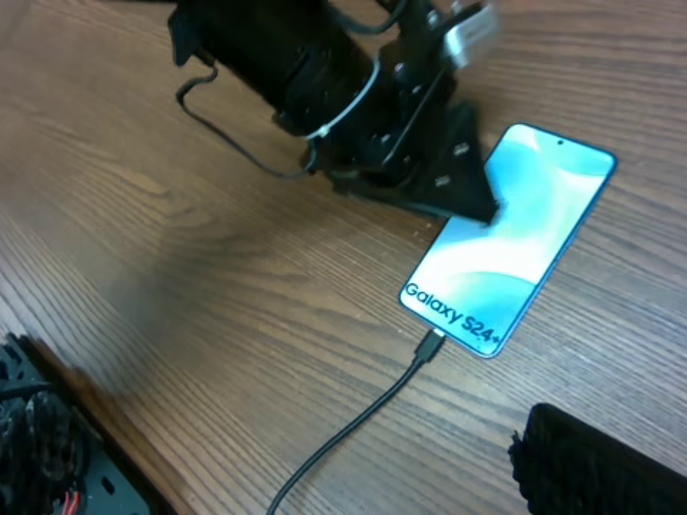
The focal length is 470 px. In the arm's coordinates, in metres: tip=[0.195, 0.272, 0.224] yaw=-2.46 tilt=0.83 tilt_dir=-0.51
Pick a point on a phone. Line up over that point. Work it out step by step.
Phone: pixel (474, 283)
Where the gripper would land: (437, 419)
Gap right in the image ≈ 0.032 m
Gap up in the image ≈ 0.086 m
Image right, in the arm's axes = (cos(yaw), sin(yaw)) = (cos(-2.46), sin(-2.46)) = (-0.777, -0.630)
Image up, in the arm's axes = (-sin(yaw), cos(yaw)) = (0.630, -0.777)
Move = gap right * image right + gap up * image up = 0.032 * (-0.777, -0.630) + 0.086 * (0.630, -0.777) = (0.029, -0.087) m
Target = tip + move = (0.195, 0.272) + (0.029, -0.087) = (0.224, 0.185) m
Length of the move = sqrt(0.029^2 + (-0.087)^2) = 0.092 m
Lined up before moving (within 0.02 m)? 0.092 >= 0.02, so no
